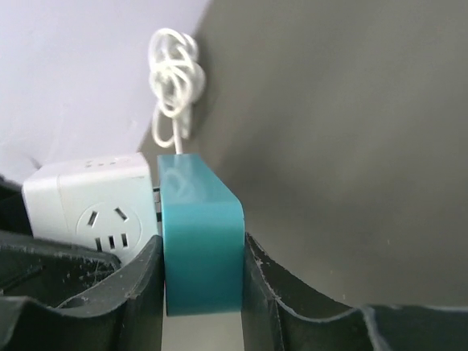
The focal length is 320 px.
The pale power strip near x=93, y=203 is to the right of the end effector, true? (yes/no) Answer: No.
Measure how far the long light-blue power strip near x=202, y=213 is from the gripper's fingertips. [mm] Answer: 30 mm.
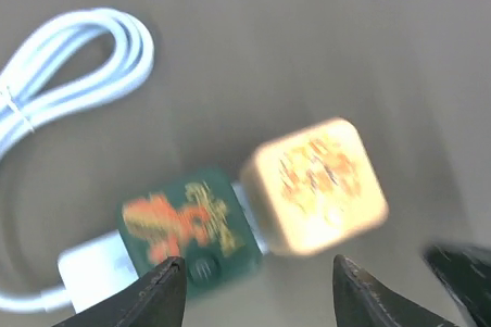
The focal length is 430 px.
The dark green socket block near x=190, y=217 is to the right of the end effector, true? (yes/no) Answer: No.
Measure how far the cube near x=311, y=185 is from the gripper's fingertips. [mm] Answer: 71 mm.
